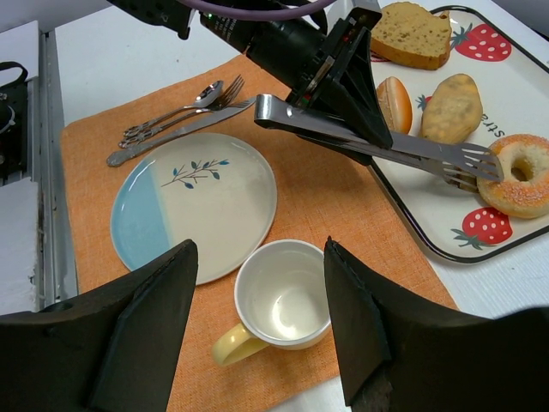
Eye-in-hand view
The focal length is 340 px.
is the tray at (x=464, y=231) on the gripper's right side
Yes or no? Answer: Yes
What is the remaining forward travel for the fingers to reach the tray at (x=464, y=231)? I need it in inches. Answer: 5.0 in
